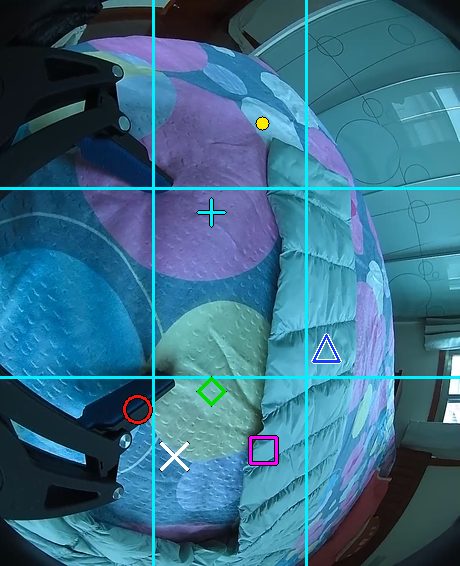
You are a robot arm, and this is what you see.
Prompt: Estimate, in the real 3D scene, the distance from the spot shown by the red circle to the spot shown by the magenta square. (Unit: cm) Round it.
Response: approx 9 centimetres

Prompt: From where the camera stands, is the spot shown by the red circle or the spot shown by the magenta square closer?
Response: The spot shown by the red circle is closer.

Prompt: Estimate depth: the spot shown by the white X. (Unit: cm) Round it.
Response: Roughly 9 centimetres.

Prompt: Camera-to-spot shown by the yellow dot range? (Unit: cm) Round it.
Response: The spot shown by the yellow dot sits about 16 centimetres away.

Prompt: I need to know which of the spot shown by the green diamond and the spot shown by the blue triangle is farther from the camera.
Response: That's the spot shown by the blue triangle.

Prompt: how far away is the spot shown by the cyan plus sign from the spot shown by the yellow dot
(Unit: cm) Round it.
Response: My estimate is 12 centimetres.

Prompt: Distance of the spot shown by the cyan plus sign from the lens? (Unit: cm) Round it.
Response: Estimated at 12 centimetres.

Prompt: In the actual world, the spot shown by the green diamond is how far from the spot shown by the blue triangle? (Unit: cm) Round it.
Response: Close to 10 centimetres.

